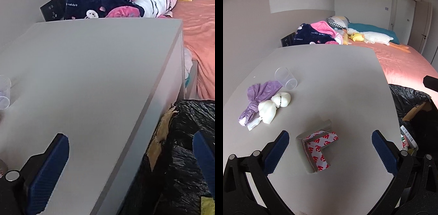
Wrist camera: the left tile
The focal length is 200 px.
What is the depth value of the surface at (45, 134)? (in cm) 26.5
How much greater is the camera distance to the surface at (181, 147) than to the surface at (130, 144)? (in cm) 17.7
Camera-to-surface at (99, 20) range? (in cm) 46.5
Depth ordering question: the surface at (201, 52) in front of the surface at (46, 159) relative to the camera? No.
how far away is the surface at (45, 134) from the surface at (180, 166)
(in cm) 29.3
